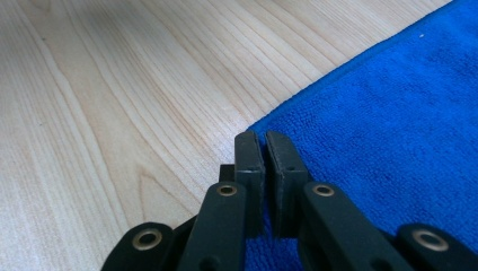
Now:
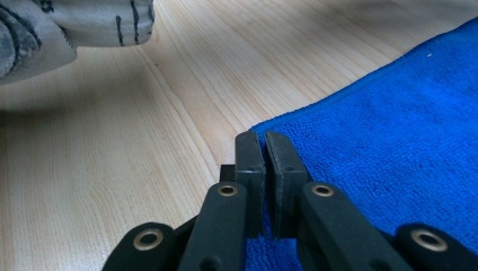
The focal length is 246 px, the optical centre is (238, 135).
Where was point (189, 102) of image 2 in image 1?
[79, 82]
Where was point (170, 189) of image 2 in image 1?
[44, 182]
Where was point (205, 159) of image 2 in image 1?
[89, 147]
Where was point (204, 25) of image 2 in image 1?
out of view
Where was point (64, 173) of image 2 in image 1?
out of view
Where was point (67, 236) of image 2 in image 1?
out of view
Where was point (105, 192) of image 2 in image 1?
out of view
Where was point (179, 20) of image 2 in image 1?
out of view
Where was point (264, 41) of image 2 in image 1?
[172, 13]
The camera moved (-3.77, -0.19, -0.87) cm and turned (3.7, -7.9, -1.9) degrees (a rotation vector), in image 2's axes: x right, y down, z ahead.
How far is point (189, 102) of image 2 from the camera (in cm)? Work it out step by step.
Match in image 1: (79, 82)
Lens distortion: small
With the camera's turn undone = (79, 82) rotated by (-3.7, 7.9, 1.9) degrees = (126, 97)
Shift in x = 126 − 189 = -63 px
Pixels from centre = 126 − 238 = -112 px
Depth = (focal length × move right − pixels from centre × move ahead) / shift = (246 × (-3.77) − (-112) × (-0.87)) / (-63) = (-927.42 − 97.44) / (-63) = -1024.86 / (-63) = 16.3 cm
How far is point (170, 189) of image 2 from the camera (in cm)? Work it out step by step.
Match in image 1: (44, 182)
Lens distortion: small
With the camera's turn undone = (44, 182) rotated by (-3.7, 7.9, 1.9) degrees = (90, 188)
Shift in x = 90 − 170 = -80 px
Pixels from centre = 90 − 238 = -148 px
Depth = (focal length × move right − pixels from centre × move ahead) / shift = (246 × (-3.77) − (-148) × (-0.87)) / (-80) = (-927.42 − 128.76) / (-80) = -1056.18 / (-80) = 13.2 cm
